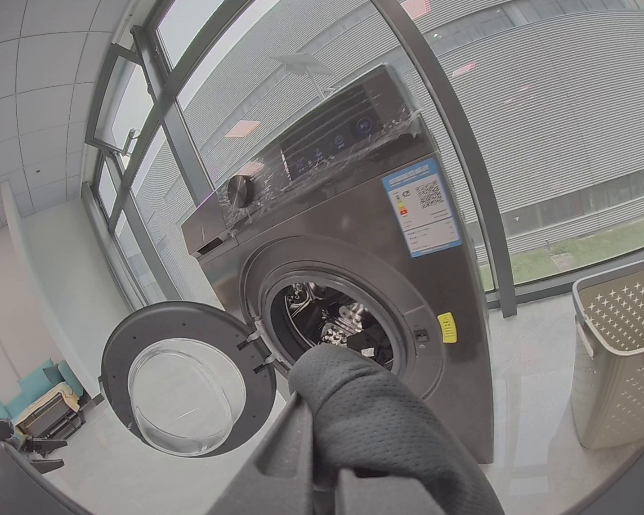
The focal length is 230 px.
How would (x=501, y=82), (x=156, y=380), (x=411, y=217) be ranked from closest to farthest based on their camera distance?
(x=411, y=217) → (x=156, y=380) → (x=501, y=82)

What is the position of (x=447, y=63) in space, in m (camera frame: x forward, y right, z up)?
(0.671, 0.480, 0.744)

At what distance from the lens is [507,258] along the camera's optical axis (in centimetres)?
76.2

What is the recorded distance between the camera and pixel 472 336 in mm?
294

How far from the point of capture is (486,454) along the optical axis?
1.191 ft

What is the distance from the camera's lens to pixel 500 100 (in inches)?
25.47

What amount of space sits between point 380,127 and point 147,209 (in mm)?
2800

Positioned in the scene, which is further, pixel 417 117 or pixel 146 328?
pixel 146 328

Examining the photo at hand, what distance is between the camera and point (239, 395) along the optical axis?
51.4cm

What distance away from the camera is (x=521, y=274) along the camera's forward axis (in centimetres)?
84.8

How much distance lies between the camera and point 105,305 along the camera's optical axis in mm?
2739

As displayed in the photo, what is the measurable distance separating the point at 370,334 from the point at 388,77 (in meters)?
0.512

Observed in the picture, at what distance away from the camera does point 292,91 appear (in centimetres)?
106.2

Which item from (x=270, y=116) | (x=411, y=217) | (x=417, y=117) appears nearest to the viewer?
(x=417, y=117)

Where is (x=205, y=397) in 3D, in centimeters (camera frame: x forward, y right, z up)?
(46.5, -27.6, -33.2)

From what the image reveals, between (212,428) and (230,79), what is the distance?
171.2cm

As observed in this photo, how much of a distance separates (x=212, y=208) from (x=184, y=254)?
2022 millimetres

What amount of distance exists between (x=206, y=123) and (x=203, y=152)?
211 millimetres

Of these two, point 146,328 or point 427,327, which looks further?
point 146,328

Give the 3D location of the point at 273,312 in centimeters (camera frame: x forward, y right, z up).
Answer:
(51.7, -11.1, -12.5)

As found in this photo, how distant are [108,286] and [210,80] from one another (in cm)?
348.5

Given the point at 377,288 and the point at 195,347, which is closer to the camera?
the point at 377,288

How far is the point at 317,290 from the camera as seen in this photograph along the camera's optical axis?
0.829 metres
